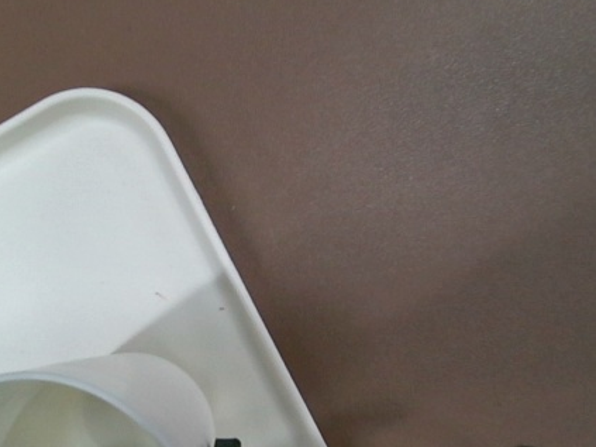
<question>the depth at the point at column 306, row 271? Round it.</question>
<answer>20 centimeters</answer>
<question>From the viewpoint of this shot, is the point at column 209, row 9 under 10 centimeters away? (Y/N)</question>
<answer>N</answer>
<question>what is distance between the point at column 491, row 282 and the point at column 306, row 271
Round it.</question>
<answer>7 centimeters</answer>
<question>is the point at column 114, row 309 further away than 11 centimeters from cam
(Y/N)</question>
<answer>Y</answer>
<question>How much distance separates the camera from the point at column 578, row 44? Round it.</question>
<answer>20 centimeters</answer>
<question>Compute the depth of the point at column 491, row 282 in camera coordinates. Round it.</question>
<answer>20 centimeters</answer>
